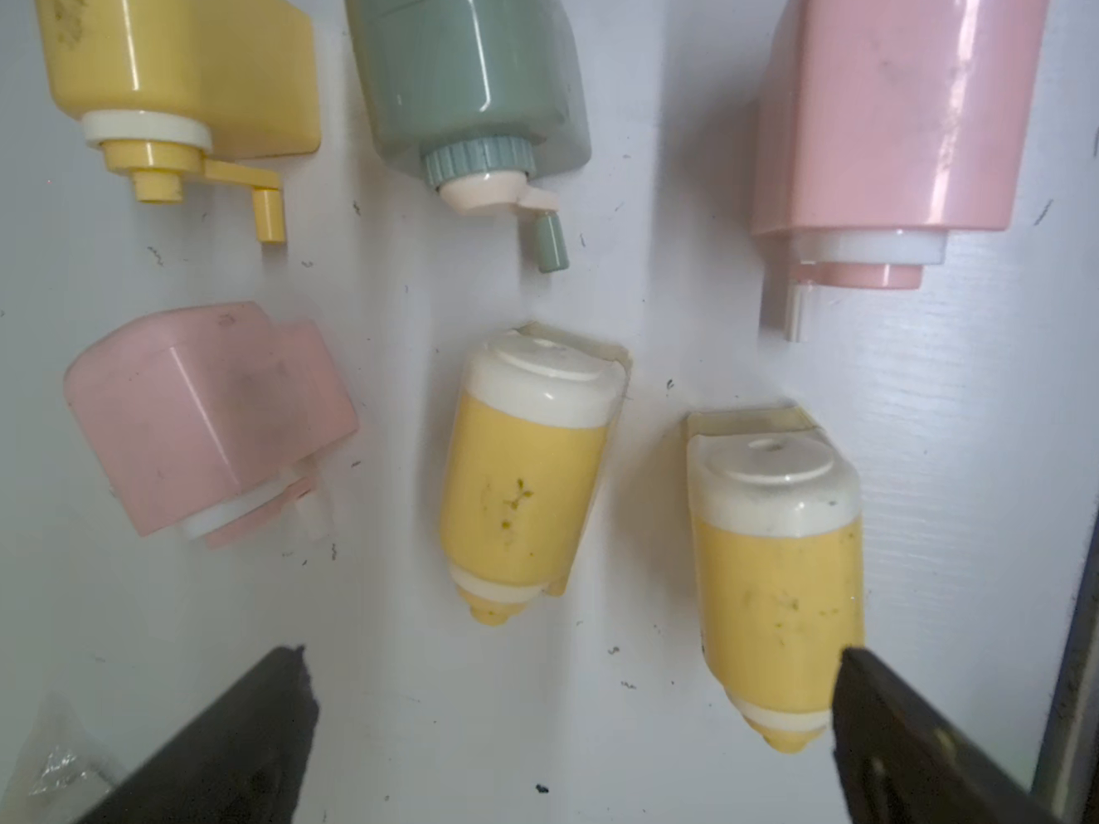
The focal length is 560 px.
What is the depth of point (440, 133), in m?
0.147
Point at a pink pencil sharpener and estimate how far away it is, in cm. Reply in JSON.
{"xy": [211, 400], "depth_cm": 18.4}
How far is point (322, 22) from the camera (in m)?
0.228
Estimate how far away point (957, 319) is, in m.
0.201
